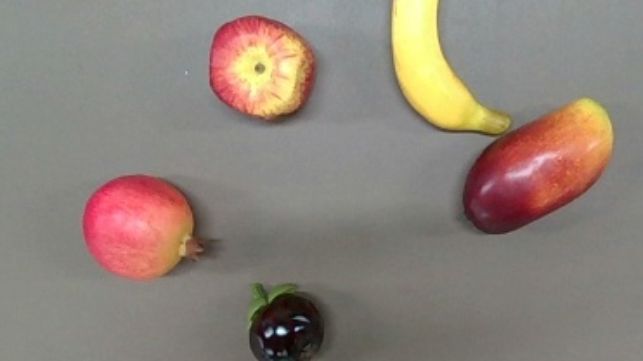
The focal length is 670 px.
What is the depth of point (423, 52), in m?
0.463
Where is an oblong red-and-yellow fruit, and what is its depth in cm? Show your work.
Position in the image: (538, 167)
Edges: (463, 205), (612, 131)
Apparent size = sqrt((612 - 463)**2 + (205 - 131)**2) = 166 px
Real size ~ 11.5 cm
Depth = focal length * real size / apparent size = 670 * 11.5 / 166 = 46.4 cm
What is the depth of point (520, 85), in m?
0.501
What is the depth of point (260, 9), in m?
0.491
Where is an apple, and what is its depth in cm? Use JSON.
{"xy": [262, 68], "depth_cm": 44.3}
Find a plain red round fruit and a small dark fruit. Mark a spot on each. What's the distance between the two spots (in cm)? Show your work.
Plain red round fruit: at (141, 226), depth ~ 46.9 cm
Small dark fruit: at (286, 330), depth ~ 50.4 cm
Gap across the image ~ 12.4 cm
Depth gap = 50.4 - 46.9 = 3.5 cm
Straight-line distance = sqrt(gap across the image**2 + depth gap**2) = sqrt(12.4**2 + 3.5**2) = 12.9 cm
